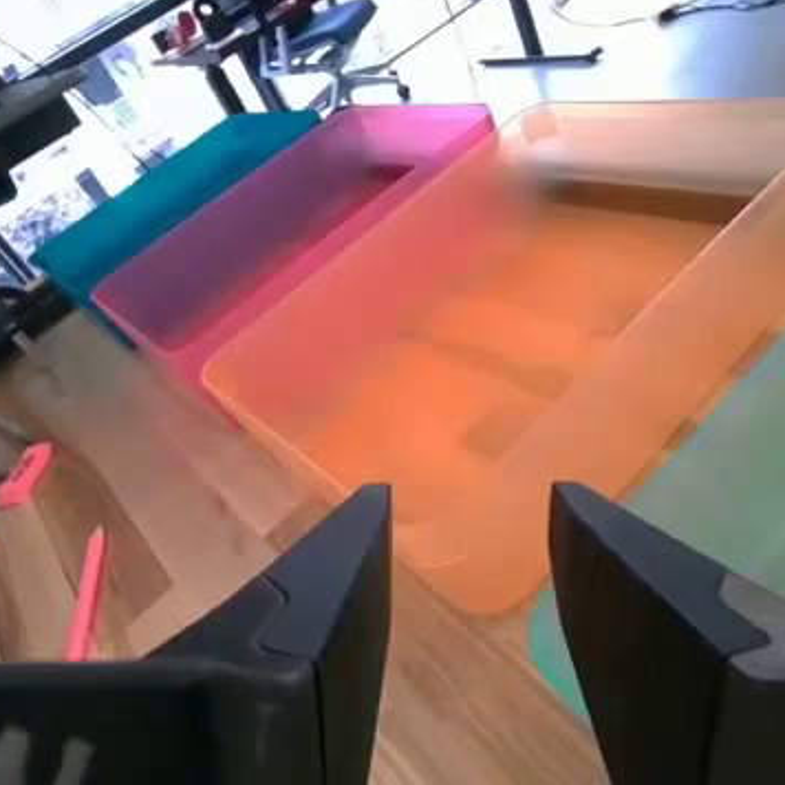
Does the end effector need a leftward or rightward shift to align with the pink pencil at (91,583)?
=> left
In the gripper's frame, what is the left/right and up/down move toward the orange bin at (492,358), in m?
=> right: 0.031 m, down: 0.059 m
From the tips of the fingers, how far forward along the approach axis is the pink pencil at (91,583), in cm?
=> 21.1 cm
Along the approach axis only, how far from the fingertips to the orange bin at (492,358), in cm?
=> 25.6 cm
